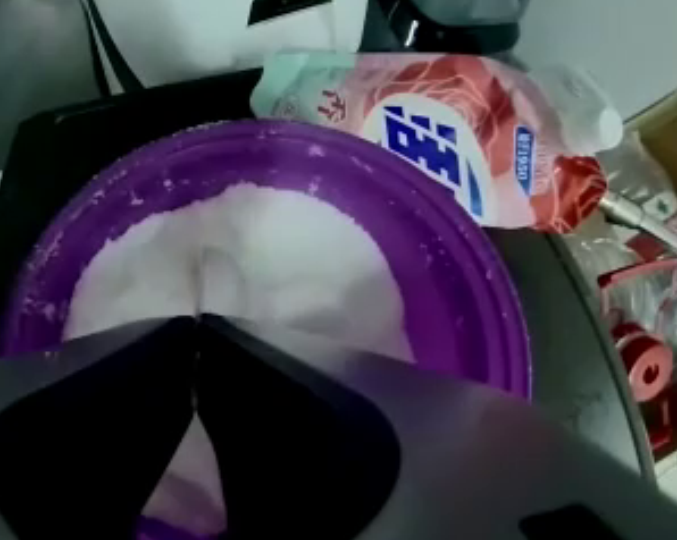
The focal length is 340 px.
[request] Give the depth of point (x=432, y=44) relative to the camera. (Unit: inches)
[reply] 33.1
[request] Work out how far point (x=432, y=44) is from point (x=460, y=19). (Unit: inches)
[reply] 3.9
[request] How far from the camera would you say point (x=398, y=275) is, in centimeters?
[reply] 17.8
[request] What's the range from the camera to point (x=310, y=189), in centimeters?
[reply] 15.7
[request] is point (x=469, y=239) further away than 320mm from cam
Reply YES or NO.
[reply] NO
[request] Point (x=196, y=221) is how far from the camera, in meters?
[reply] 0.140
